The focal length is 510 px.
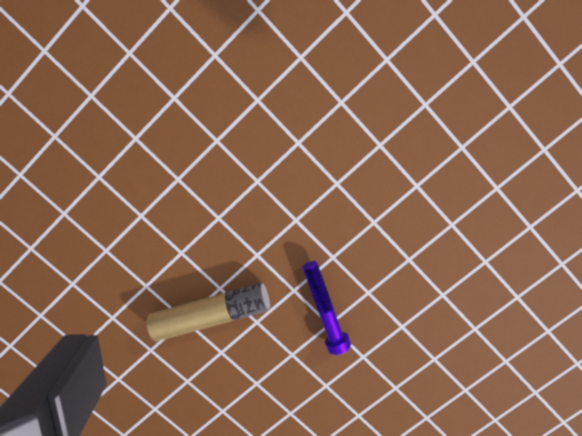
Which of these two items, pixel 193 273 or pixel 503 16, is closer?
pixel 503 16

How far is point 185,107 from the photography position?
0.167 m

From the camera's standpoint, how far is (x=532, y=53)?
160mm

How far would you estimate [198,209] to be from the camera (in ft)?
0.584

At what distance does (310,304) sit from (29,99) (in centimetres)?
12.0

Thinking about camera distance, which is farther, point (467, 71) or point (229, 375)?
point (229, 375)

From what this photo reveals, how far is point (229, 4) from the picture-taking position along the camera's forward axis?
6.19 inches

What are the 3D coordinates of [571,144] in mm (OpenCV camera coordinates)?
(93, -24, 169)

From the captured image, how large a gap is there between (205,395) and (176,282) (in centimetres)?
5.0

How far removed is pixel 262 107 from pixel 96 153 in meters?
0.059

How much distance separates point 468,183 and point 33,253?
0.157 metres

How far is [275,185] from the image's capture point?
175 millimetres

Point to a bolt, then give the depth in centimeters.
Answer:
(326, 311), 18.2 centimeters

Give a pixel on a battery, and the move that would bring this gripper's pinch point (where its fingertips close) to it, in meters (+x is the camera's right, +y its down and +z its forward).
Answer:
(208, 312), offset (-0.041, 0.004, 0.068)

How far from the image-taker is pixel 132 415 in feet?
0.676

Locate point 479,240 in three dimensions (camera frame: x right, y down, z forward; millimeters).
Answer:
(67, 8, 180)

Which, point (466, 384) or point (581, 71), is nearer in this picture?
point (581, 71)

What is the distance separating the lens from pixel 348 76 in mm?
163

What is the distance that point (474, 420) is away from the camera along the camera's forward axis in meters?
0.204
